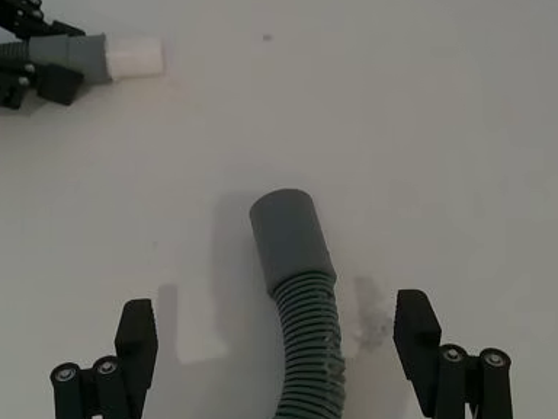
**From the surface at (542, 83), how far is the surface at (167, 303) in centimeters?**
Close to 24.1 centimeters.

**From the surface at (548, 218), how far is the surface at (178, 54) in centimeters?**
Close to 21.7 centimeters.

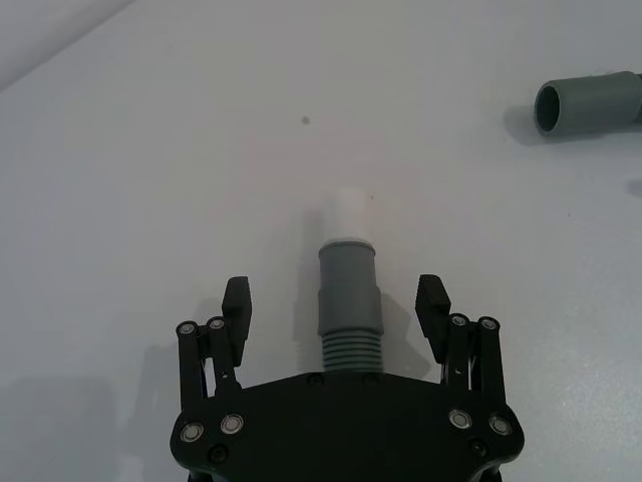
**From the surface at (473, 66), how far is the surface at (518, 237) in centimeters?**
Close to 13.2 centimeters.

**From the surface at (508, 298), how far is the surface at (613, 381) in centimeters?**
Close to 5.5 centimeters.

